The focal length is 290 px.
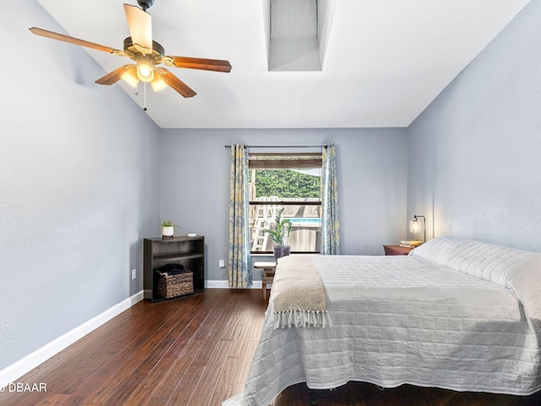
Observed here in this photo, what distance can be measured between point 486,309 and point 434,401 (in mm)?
656

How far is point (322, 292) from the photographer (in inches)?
66.4

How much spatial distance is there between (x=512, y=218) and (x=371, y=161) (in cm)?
240

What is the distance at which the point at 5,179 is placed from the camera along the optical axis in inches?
76.2

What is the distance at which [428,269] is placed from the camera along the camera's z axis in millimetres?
2253

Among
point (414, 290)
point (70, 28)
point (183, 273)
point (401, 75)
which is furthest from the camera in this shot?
point (183, 273)

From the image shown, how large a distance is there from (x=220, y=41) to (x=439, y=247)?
266 centimetres

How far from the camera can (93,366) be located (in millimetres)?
2165

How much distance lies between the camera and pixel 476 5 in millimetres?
2042

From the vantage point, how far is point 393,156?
442cm

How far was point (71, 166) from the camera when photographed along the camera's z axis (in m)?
2.56

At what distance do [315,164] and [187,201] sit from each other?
206 cm

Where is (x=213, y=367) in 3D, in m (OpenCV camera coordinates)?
(-0.42, 1.20, 2.14)

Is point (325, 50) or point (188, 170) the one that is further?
point (188, 170)

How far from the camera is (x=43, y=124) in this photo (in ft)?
7.38

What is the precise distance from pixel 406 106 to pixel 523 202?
6.68 ft

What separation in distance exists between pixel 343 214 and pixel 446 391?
9.15 ft

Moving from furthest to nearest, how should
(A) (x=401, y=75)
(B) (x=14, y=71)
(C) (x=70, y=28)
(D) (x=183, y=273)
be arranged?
1. (D) (x=183, y=273)
2. (A) (x=401, y=75)
3. (C) (x=70, y=28)
4. (B) (x=14, y=71)

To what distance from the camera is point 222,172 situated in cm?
452

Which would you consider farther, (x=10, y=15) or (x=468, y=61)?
(x=468, y=61)

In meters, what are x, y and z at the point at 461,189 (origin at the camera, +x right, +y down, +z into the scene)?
(1.91, -0.13, 2.89)

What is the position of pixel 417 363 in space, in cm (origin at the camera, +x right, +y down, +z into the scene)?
(82, 90, 162)

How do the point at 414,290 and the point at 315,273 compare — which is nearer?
the point at 414,290
